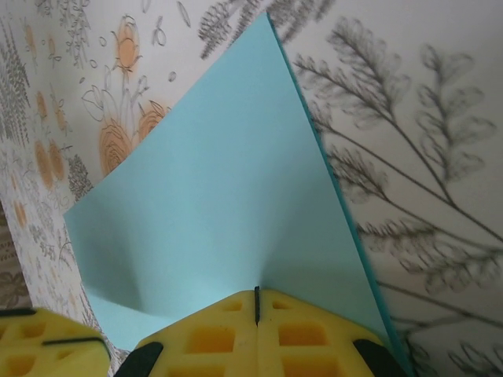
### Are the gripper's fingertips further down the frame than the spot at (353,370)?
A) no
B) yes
A

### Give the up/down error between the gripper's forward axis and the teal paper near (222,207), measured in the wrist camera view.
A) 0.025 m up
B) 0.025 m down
A

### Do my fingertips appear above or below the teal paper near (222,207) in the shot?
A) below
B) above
A

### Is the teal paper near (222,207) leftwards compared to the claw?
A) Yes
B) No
A

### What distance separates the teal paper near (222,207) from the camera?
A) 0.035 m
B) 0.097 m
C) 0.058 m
B

